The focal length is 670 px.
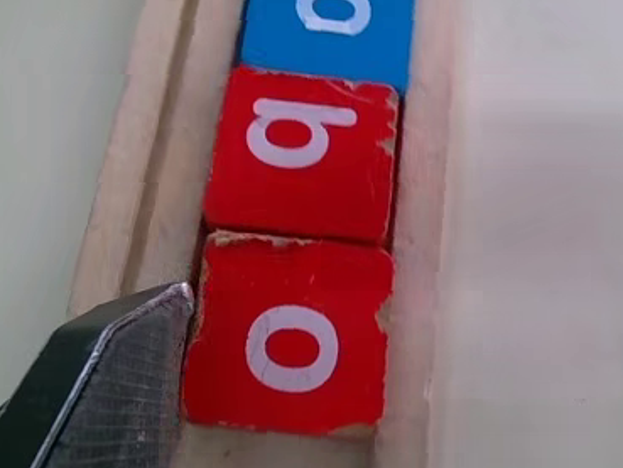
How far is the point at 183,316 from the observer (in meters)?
0.093

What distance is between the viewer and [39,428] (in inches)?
2.51

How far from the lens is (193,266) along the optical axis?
0.122 m

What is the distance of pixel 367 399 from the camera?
0.348 ft

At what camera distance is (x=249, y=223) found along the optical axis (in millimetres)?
116

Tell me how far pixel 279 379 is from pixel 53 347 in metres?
0.042

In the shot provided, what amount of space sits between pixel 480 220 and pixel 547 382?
3.5 cm

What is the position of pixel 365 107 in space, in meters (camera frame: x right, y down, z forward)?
(0.010, -0.024, 0.125)

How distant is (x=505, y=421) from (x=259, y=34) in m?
0.087

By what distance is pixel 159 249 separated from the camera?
123 mm

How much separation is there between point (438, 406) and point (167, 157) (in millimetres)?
68

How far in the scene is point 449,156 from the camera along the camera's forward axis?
5.48 inches

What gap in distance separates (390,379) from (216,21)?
8.0cm

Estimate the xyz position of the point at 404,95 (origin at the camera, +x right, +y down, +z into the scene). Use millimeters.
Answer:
(18, -27, 131)

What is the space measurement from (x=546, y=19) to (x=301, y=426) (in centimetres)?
11.3

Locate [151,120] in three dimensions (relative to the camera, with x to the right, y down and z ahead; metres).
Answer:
(-0.030, -0.021, 0.131)

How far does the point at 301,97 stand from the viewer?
0.411 feet

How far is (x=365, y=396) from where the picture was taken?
106 millimetres
